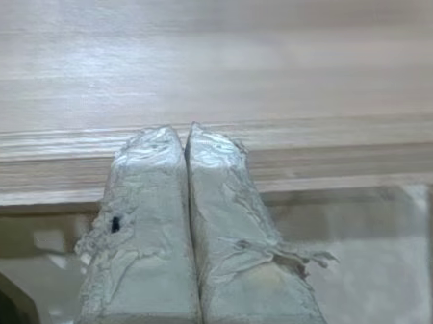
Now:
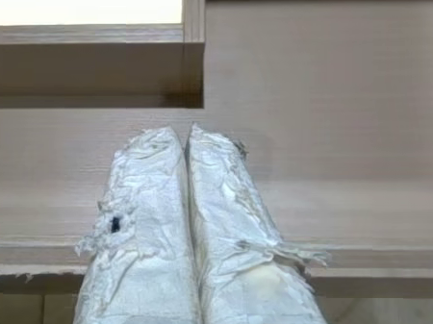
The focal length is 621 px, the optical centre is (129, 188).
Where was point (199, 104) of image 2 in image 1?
out of view
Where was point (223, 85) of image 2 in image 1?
out of view
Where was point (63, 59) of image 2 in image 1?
out of view
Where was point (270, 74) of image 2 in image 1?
out of view
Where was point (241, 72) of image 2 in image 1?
out of view
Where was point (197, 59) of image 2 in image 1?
out of view
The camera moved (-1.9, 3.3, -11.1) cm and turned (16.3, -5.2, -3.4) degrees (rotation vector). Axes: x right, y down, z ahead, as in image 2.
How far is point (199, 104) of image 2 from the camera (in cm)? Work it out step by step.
Match in image 1: out of view, so can't triangulate
Depth by eye ≈ 63.8 cm
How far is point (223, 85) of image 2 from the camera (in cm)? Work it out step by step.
Match in image 1: out of view, so can't triangulate
Depth by eye ≈ 64.2 cm
